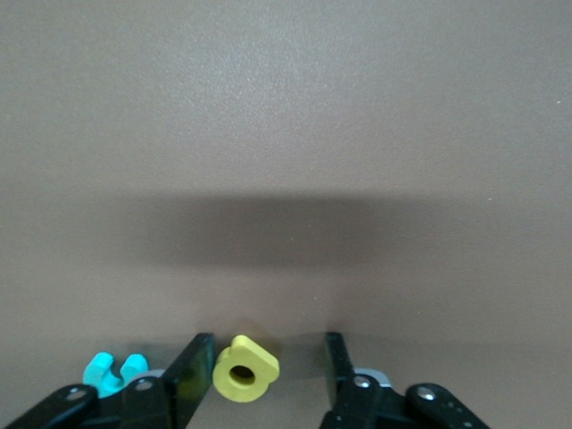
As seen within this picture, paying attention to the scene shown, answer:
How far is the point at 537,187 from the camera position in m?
0.143

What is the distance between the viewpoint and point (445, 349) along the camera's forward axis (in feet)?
0.511

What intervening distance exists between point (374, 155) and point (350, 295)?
0.196ft

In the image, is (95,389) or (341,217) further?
(341,217)

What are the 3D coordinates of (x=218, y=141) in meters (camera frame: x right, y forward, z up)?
(-0.028, 0.136, 0.030)

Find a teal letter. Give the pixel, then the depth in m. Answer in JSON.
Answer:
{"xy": [96, 372], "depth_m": 0.145}

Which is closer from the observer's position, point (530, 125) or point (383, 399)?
point (383, 399)

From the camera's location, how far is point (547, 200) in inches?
5.66

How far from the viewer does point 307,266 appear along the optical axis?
0.482 ft

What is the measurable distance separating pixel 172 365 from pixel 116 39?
12.3 centimetres

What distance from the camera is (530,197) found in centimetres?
14.3

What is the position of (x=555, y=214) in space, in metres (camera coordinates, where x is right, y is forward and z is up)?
(0.113, 0.145, 0.002)

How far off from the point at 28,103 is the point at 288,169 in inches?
4.06

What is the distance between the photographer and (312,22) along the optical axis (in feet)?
0.423

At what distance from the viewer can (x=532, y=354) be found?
157mm

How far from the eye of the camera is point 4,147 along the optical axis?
5.30 inches

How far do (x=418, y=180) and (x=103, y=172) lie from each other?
0.417ft
